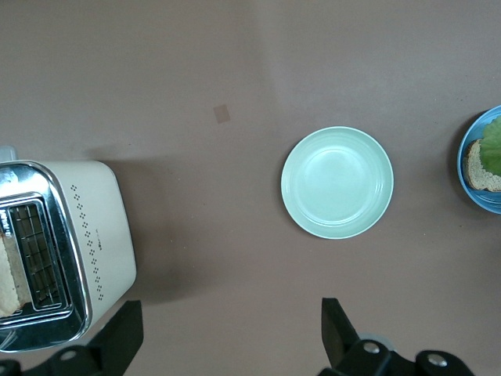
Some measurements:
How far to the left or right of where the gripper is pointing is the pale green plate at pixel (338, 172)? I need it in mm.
right: 164 millimeters
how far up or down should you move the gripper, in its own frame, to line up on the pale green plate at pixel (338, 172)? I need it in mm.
up: 62 millimeters
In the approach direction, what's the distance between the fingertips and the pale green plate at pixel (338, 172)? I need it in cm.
about 38.9 centimeters
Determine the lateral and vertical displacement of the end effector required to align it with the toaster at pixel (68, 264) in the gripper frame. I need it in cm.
left: 22.6 centimeters, down: 5.1 centimeters
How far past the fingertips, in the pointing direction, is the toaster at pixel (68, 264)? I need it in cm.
about 21.7 centimeters
